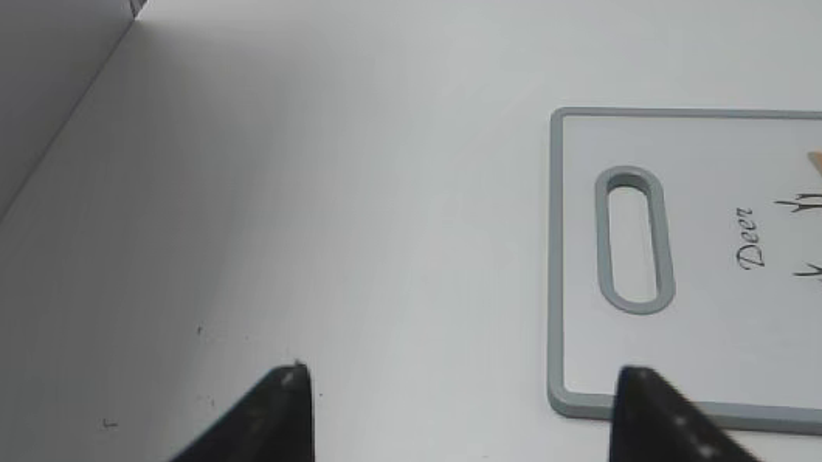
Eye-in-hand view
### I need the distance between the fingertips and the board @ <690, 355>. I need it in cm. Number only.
29.9

